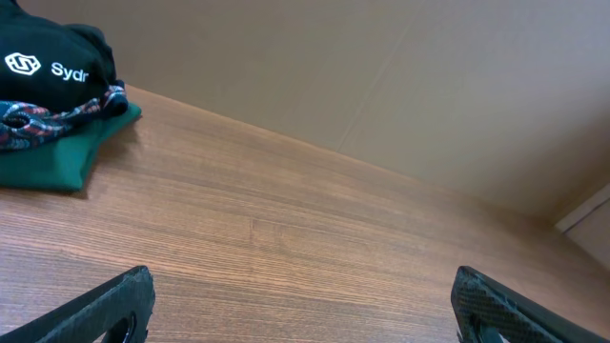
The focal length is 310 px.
<question>How far do I need to slide sideways to line up with the cloth at (x=48, y=167)? Give it in cm.</question>
<answer>left 24.1</answer>
<question>How far apart are the jaw tips and the plaid shirt at (x=32, y=125)? Give it in cm.</question>
<answer>31.0</answer>
